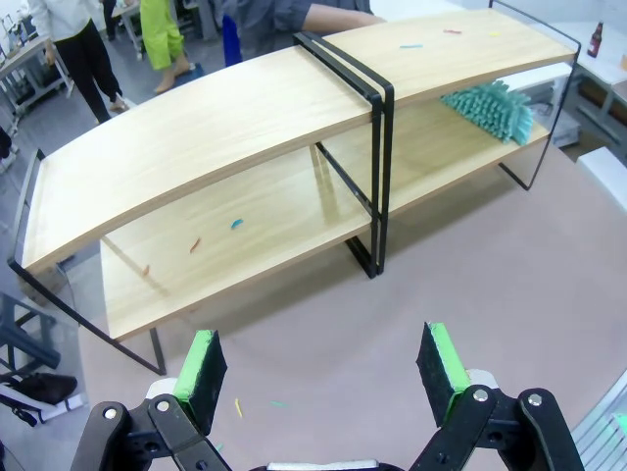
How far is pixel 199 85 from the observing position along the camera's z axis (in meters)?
0.411

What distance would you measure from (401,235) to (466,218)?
0.141 meters

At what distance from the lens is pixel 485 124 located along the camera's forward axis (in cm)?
55.8

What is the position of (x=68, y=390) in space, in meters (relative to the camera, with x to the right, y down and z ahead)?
(-1.041, 0.633, 1.160)

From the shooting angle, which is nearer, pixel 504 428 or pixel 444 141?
pixel 504 428

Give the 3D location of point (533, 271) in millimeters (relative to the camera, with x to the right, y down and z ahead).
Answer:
(408, 57, 571)

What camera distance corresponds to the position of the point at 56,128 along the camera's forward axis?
240.8cm

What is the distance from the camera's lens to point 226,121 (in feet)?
1.158

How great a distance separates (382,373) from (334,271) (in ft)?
0.647

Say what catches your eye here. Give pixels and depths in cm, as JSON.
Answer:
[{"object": "shelves", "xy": [215, 128], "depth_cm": 34.9}]

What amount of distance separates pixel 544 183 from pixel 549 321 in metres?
0.334

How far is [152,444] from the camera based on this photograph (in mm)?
90

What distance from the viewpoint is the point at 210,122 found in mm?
357

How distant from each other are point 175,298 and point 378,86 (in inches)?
14.08

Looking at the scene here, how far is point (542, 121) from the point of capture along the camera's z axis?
1.382 meters

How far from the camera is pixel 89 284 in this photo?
1302 mm

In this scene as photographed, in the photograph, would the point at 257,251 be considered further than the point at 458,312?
No

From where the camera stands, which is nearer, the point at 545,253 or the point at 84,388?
the point at 545,253
